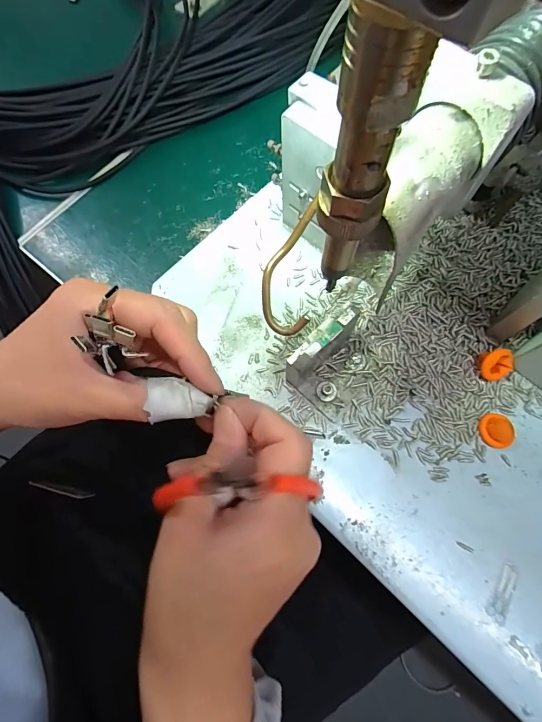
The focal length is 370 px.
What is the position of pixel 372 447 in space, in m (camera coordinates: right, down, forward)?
(0.061, 0.052, 0.220)

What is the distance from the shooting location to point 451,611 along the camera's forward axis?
193 millimetres

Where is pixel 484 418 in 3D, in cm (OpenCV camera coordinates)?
(12.7, 3.4, 22.0)

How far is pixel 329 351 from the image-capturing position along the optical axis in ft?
0.771

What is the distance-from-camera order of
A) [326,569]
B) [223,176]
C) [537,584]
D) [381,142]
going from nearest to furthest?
1. [381,142]
2. [537,584]
3. [223,176]
4. [326,569]

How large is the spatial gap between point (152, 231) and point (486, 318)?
249 millimetres

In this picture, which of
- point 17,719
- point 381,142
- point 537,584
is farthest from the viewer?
point 537,584

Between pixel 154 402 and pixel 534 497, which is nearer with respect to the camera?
pixel 154 402

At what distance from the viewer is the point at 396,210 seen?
13.1 cm

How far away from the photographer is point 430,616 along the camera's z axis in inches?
7.58

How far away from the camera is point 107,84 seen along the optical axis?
300 millimetres

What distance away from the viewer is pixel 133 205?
0.982 ft

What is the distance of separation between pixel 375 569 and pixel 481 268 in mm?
204

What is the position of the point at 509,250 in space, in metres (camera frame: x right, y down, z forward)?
(0.164, -0.076, 0.255)

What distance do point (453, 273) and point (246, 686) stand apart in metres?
0.261

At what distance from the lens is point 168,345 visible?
0.515ft

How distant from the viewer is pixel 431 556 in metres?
0.201

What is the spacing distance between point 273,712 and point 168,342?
194 millimetres

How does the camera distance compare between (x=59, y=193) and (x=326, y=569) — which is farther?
(x=326, y=569)

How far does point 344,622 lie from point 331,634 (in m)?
0.017

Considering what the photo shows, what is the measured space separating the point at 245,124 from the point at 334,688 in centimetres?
54.3

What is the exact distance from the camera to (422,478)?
0.214 metres
